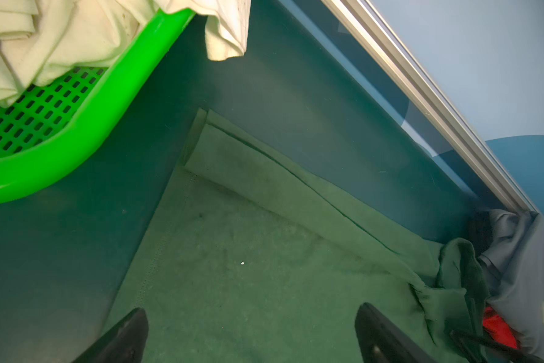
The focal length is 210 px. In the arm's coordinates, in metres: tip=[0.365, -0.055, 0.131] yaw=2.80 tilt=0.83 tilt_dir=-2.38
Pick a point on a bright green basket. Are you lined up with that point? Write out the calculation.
Bright green basket: at (19, 131)
Going straight down, the gripper lands at: (190, 273)
Offset right in the image ≈ -0.138 m
Offset up in the image ≈ 0.105 m
Image right, in the arm's axes = (cos(yaw), sin(yaw)) = (cos(2.80), sin(2.80)) = (-0.942, 0.335)
Image up, in the arm's axes = (-sin(yaw), cos(yaw)) = (-0.335, -0.942)
Move = offset right × image right + offset up × image up = -0.138 × (-0.942, 0.335) + 0.105 × (-0.335, -0.942) = (0.095, -0.145) m
New position = tip + move = (0.365, -0.055) + (0.095, -0.145) = (0.460, -0.200) m
Length of the move = √(0.095² + (-0.145)²) = 0.173 m
Lined up (within 0.02 m)? 0.173 ≥ 0.02, so no
